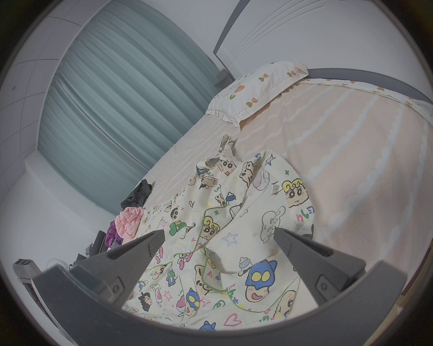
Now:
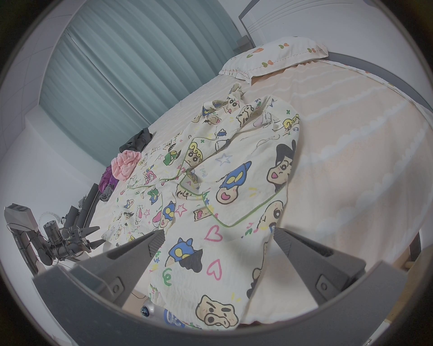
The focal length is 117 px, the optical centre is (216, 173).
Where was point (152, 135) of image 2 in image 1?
[151, 186]
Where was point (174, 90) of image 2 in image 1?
[167, 134]
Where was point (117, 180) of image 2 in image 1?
[123, 239]
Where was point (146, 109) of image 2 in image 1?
[142, 155]
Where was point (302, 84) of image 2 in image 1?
[293, 122]
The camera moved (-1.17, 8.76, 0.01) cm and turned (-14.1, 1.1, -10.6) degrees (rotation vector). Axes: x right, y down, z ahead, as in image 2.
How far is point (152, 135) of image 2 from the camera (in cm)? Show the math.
In image 1: (151, 186)
Lens distortion: too large to triangulate
Depth by eye: about 74.8 cm
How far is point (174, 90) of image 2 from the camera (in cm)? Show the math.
In image 1: (167, 134)
Lens distortion: too large to triangulate
Depth by eye: about 125.3 cm
